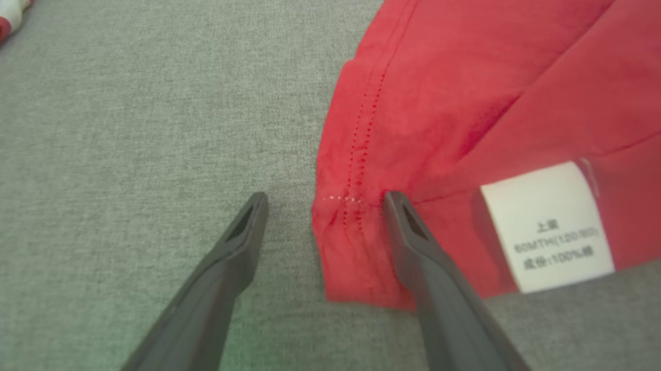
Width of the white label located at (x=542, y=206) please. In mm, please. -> roughly 28 mm
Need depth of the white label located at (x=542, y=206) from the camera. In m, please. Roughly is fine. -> The white label located at (x=542, y=206) sits about 0.08 m away.
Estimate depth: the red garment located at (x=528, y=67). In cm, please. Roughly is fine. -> 12 cm.
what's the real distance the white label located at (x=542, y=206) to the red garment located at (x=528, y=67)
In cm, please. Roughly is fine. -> It comes to 7 cm.
